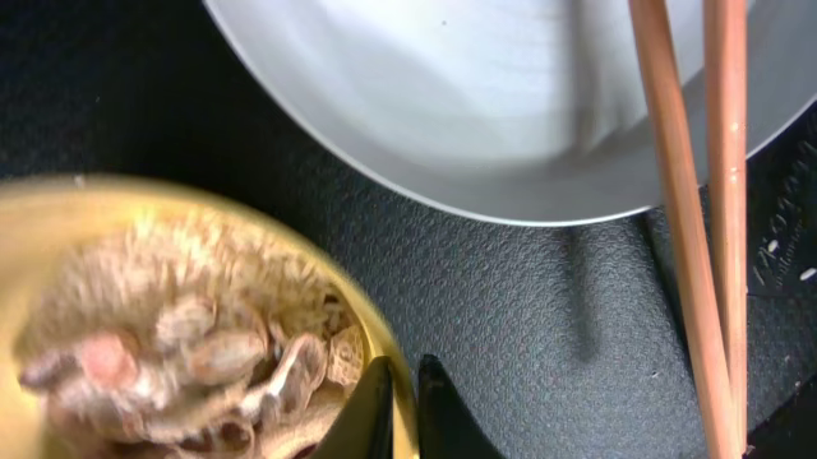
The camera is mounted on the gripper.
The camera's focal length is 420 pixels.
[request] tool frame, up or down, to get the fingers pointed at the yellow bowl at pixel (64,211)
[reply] up
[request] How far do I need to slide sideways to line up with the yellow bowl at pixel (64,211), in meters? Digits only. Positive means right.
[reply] -0.086
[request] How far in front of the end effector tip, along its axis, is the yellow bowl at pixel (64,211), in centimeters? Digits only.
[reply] 2.4
